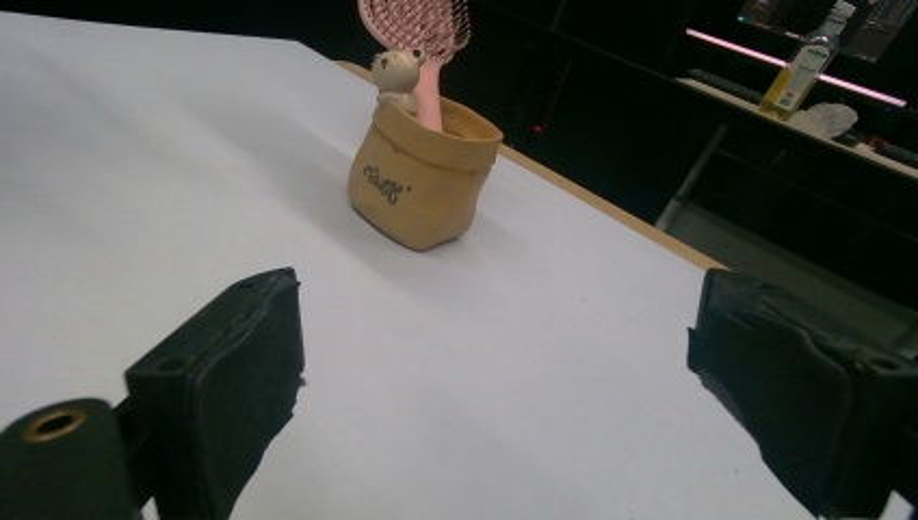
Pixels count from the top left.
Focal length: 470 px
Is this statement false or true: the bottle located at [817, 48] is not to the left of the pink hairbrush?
true
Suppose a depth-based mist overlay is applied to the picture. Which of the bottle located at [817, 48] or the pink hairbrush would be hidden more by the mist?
the bottle
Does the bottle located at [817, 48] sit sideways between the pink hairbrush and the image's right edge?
yes
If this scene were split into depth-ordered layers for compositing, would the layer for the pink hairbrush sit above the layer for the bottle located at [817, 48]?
yes
